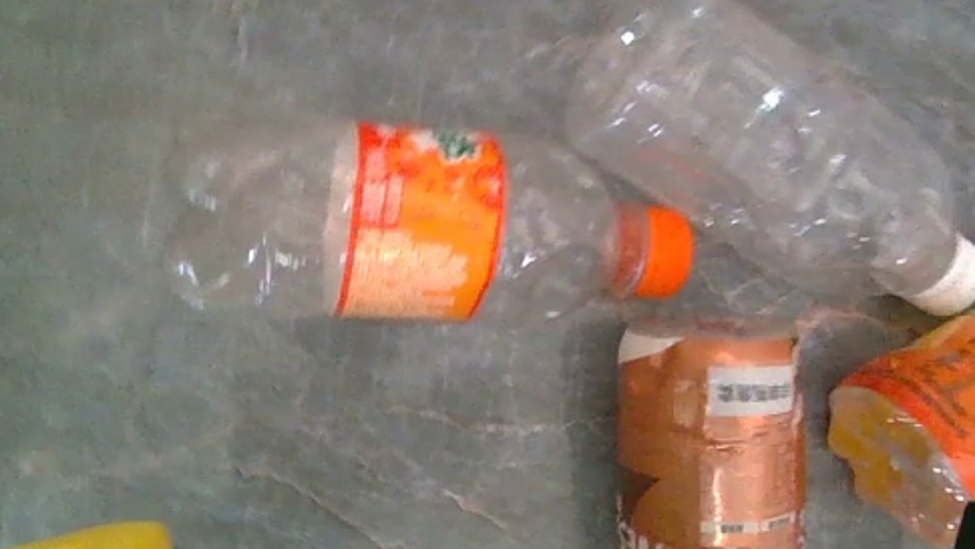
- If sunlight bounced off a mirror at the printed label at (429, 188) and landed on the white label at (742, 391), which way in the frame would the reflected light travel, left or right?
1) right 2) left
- 1
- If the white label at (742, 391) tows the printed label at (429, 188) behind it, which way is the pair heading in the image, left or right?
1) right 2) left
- 1
